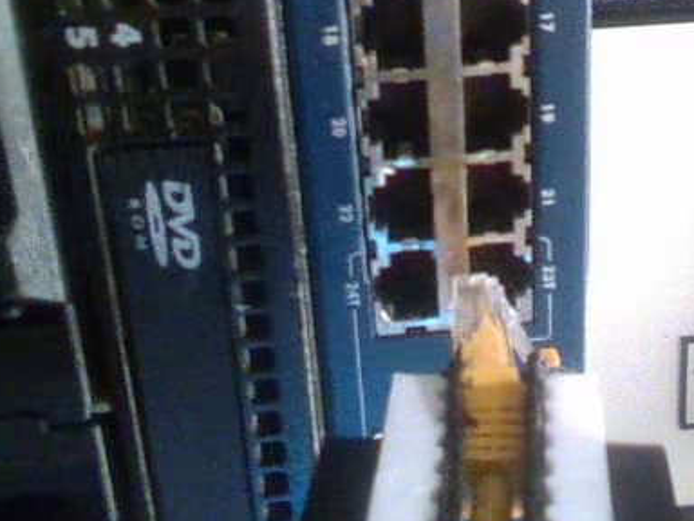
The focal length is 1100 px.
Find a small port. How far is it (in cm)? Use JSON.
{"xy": [497, 109], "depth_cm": 16.6}
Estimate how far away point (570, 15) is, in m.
0.161
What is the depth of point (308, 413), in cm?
17.0
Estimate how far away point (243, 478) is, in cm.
17.2
